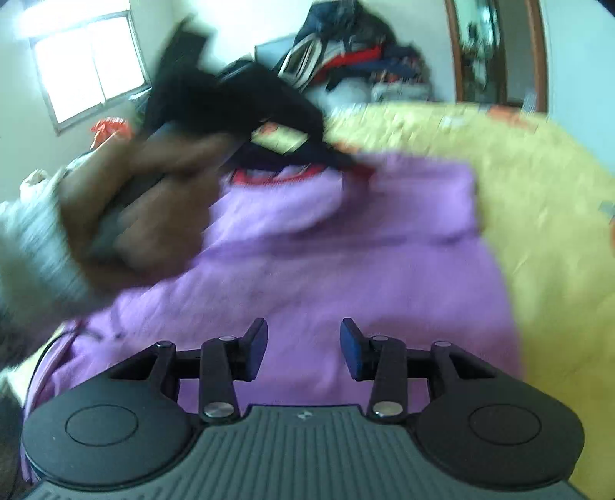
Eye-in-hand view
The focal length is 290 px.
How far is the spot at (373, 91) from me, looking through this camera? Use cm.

172.0 centimeters

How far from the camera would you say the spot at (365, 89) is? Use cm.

172.0 centimeters

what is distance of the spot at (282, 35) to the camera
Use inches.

79.0 inches

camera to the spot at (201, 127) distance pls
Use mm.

150 millimeters

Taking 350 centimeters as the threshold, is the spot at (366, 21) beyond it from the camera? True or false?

false

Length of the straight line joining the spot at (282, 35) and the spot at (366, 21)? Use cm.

90.4 centimeters

